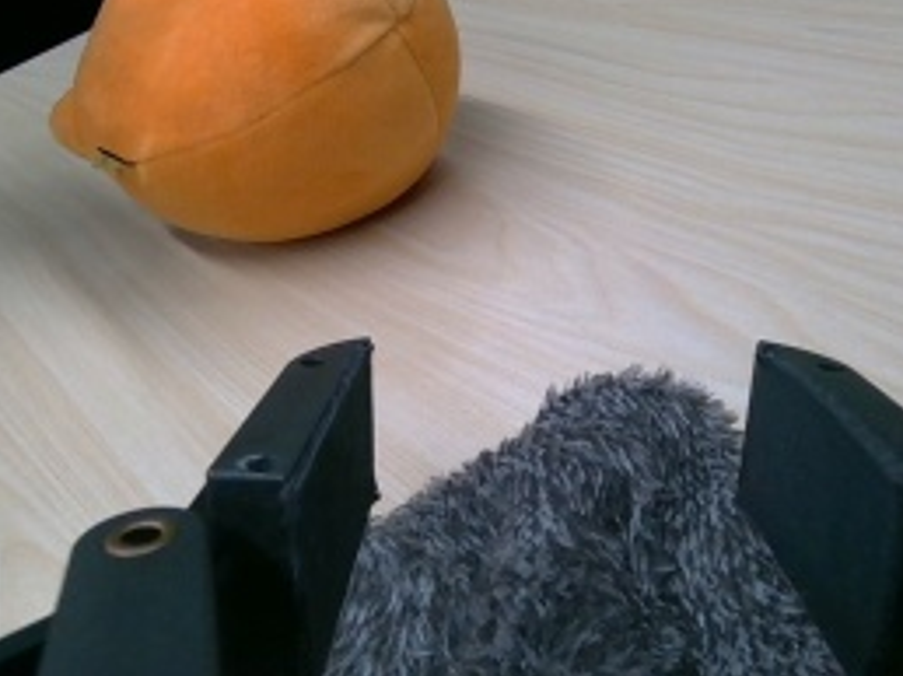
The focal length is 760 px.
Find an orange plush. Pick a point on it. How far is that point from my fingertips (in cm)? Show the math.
Where the fingertips would meet: at (545, 398), depth ~ 11.2 cm
Orange plush: at (257, 103), depth ~ 23.1 cm
Forward = object depth - fingertip depth = 23.1 - 11.2 = 11.9 cm
Right of the fingertips ~ -7.8 cm
Down from the fingertips ~ -8.1 cm
Distance = sqrt(forward**2 + right**2 + down**2) = sqrt(11.9**2 + (-7.8)**2 + (-8.1)**2) = 16.4 cm
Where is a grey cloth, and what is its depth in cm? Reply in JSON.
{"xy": [575, 625], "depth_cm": 11.9}
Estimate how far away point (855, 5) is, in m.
0.329
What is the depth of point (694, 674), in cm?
11.5
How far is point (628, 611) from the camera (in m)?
0.122
